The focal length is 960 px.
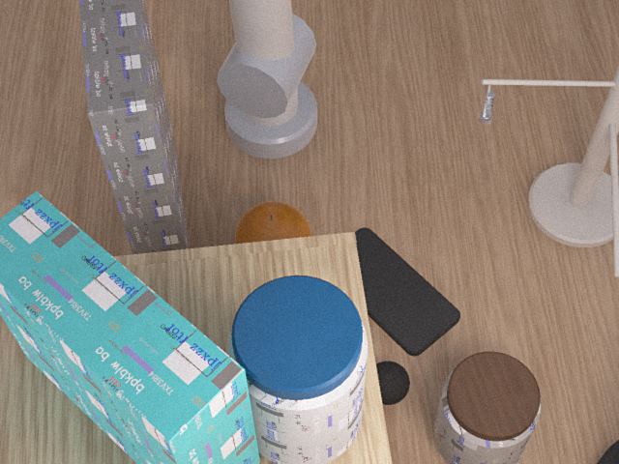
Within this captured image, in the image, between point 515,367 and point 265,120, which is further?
point 265,120

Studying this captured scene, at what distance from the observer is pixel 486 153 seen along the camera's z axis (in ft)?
3.653

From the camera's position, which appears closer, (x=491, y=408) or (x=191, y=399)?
(x=191, y=399)

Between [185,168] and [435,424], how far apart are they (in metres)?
0.419

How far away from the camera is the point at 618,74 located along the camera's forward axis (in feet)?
2.894

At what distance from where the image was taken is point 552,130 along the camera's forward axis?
44.52 inches

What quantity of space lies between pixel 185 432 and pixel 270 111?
0.562 meters

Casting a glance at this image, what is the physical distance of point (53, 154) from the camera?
3.680ft

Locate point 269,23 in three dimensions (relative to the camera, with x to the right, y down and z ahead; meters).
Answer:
(-0.040, -0.210, 0.962)

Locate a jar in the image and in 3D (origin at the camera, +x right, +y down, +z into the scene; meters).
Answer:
[302, 367], at (-0.004, 0.083, 0.582)

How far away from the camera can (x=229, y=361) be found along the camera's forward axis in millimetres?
557

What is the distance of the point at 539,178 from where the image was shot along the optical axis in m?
1.076

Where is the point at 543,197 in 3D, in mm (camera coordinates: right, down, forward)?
(259, -38, 1061)

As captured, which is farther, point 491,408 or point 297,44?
point 297,44

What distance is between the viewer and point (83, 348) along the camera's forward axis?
563 mm

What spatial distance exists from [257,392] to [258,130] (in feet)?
1.789

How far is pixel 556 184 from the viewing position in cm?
107.1

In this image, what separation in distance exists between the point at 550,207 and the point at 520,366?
0.262 meters
